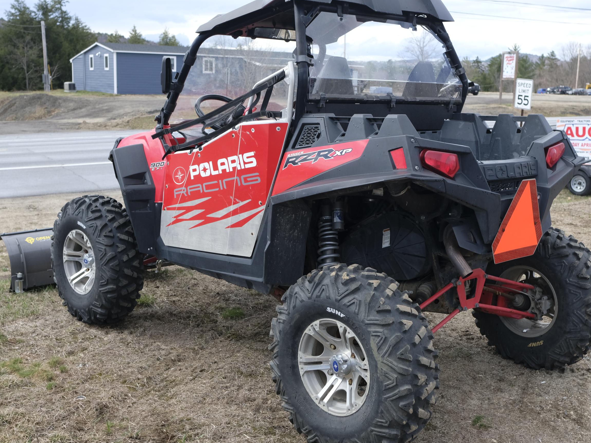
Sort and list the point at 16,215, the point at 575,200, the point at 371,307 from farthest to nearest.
1. the point at 575,200
2. the point at 16,215
3. the point at 371,307

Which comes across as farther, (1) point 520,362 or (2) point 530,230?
(1) point 520,362

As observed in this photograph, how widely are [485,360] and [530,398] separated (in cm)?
60

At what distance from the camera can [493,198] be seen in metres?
3.16

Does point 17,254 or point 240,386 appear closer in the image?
point 240,386

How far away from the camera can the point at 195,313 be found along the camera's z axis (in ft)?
17.9

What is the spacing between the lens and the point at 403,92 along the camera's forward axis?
4.10m

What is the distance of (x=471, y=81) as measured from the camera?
4.57 metres

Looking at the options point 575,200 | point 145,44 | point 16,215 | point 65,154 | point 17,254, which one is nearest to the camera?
point 17,254

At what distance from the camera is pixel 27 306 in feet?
17.6

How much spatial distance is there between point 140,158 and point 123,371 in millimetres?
1574

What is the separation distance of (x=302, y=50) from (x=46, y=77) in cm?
5172

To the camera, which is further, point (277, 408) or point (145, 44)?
point (145, 44)

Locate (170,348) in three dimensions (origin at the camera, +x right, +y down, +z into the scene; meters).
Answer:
(-0.90, 0.92, 4.66)

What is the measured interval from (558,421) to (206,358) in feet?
7.53

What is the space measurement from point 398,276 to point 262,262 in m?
0.83

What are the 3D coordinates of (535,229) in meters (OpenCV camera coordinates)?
(1.31, 0.04, 3.45)

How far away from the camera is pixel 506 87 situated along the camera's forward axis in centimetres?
5789

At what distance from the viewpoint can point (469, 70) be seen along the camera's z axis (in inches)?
236

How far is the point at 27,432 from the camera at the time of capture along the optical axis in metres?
3.40

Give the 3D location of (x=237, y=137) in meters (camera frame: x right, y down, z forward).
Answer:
(-0.35, -0.50, 3.84)

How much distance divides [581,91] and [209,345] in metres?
70.8

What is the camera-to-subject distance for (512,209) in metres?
3.32
